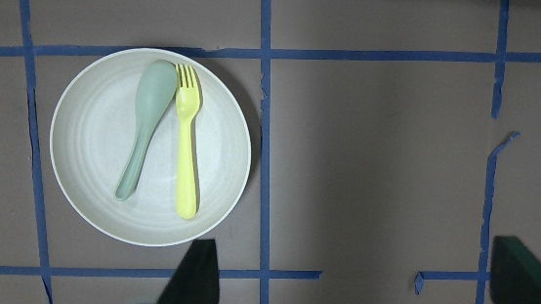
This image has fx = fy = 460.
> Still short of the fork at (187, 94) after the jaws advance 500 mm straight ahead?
No
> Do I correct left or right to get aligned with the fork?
left
